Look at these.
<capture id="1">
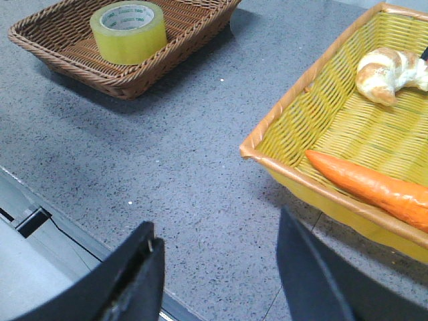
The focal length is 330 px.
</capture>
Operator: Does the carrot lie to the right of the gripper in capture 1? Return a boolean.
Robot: true
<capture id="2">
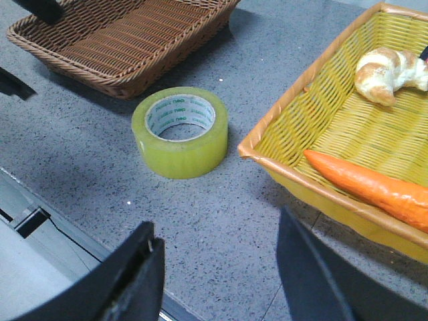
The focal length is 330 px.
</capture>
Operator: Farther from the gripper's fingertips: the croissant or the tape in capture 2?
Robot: croissant
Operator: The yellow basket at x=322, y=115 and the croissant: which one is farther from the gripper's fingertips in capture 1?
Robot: croissant
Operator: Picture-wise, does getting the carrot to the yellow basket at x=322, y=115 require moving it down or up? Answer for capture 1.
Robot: up
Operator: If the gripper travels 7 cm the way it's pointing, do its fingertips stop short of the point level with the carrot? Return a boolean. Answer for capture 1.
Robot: true
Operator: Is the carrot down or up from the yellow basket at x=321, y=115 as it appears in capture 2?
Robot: down
